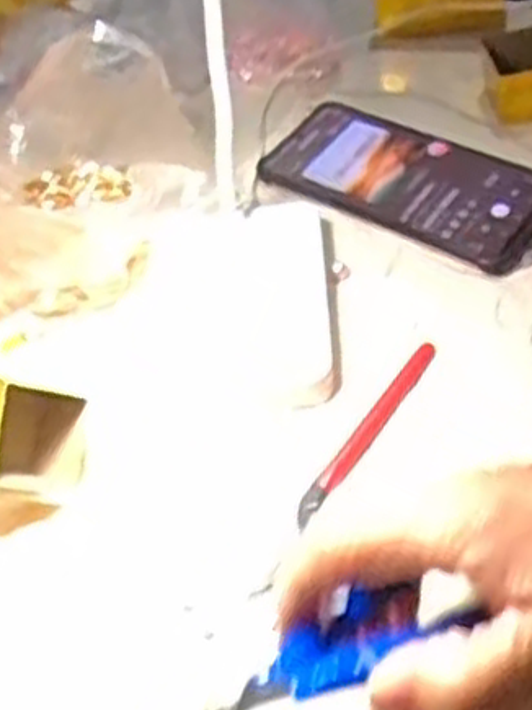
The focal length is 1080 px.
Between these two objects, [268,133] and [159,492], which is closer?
[159,492]

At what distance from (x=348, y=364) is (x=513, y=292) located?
0.305 ft

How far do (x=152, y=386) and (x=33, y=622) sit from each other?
0.375 ft

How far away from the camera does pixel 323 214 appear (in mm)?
581

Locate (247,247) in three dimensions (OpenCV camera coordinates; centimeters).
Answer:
(-1.0, -5.6, 55.7)

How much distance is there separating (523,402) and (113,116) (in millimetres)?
268

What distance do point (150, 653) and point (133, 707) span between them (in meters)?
0.020

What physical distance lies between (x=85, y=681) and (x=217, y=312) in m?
0.180

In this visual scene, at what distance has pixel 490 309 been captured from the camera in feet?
1.744

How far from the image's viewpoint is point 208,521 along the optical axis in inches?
18.89

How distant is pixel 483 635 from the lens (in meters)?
0.329

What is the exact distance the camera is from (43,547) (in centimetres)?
48.4

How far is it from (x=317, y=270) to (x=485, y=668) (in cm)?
26.3

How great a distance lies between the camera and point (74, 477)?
0.490 meters

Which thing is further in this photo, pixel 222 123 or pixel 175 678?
pixel 222 123

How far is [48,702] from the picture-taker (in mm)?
452

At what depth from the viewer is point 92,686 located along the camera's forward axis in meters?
0.451

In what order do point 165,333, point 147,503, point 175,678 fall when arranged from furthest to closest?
point 165,333 > point 147,503 > point 175,678

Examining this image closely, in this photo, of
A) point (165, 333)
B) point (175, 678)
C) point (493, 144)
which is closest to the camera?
point (175, 678)

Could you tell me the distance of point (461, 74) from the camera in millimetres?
660

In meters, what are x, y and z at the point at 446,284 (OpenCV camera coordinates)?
(0.091, -0.036, 0.542)

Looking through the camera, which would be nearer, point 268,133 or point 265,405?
point 265,405

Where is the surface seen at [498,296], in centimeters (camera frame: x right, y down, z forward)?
(11.6, -2.9, 53.5)
